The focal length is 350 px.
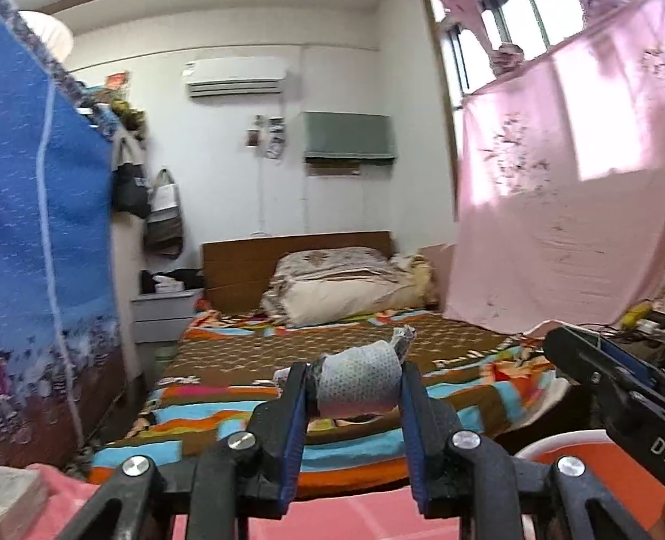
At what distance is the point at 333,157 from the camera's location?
8.562 feet

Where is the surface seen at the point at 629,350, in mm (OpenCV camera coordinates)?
(703, 183, 600)

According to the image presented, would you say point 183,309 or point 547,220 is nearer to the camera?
point 547,220

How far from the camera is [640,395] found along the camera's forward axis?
0.270 feet

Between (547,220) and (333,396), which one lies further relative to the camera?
(547,220)

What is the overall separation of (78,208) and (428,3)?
2.406 m

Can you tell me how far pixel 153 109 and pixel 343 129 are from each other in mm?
1554

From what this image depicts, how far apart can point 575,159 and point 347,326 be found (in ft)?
4.366

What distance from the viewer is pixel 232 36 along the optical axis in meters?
2.489

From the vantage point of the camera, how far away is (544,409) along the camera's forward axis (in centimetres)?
63.7

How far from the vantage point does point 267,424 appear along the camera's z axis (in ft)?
0.274

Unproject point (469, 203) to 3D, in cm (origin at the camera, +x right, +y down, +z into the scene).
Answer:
(71.8, -35.9, 174.3)

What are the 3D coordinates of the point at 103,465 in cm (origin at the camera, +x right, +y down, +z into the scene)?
(-40.5, 33.1, 44.7)

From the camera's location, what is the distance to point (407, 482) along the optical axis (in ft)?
1.819

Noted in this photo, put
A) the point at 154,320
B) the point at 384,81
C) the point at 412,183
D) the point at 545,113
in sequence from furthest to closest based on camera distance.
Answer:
the point at 384,81, the point at 412,183, the point at 154,320, the point at 545,113

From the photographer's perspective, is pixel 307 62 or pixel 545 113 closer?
pixel 545 113

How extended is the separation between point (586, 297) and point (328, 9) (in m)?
3.193

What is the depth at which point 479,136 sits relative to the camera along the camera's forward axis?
5.424ft

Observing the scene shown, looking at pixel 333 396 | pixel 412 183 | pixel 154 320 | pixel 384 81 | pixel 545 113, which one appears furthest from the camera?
pixel 384 81

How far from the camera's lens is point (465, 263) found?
175.2cm

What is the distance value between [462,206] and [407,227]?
0.811 meters

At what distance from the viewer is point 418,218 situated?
2426 mm

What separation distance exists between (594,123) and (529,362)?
0.903 m
